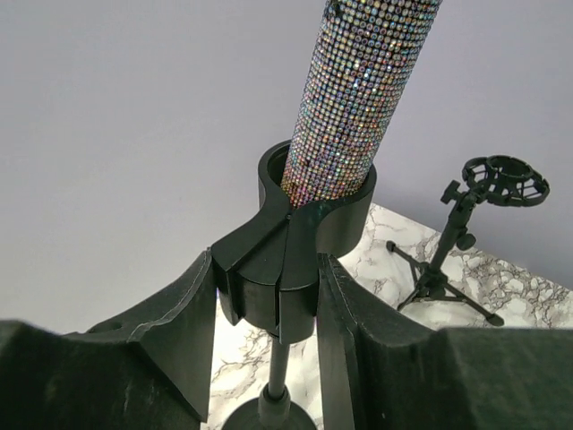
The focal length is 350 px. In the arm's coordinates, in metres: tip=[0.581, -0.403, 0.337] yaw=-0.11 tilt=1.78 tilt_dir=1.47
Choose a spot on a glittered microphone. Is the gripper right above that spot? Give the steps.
Glittered microphone: pixel (371, 40)
Spot straight below the gripper: (273, 263)
Offset right in the picture ≈ 0.029 m
Offset up in the picture ≈ 0.019 m
Picture right, in the arm's axes = (cos(yaw), sin(yaw)) = (cos(-0.11), sin(-0.11)) = (0.994, -0.110)
Picture up, in the arm's axes = (-sin(yaw), cos(yaw)) = (0.110, 0.994)
Move = offset right * picture right + offset up * picture up = 0.029 * (0.994, -0.110) + 0.019 * (0.110, 0.994) = (0.031, 0.016) m
Goal = tip + move = (0.581, -0.403) + (0.031, 0.016) = (0.612, -0.387) m
Distance to move = sqrt(0.031^2 + 0.016^2) = 0.035 m
Lined up (within 0.02 m)? 0.035 >= 0.02, so no
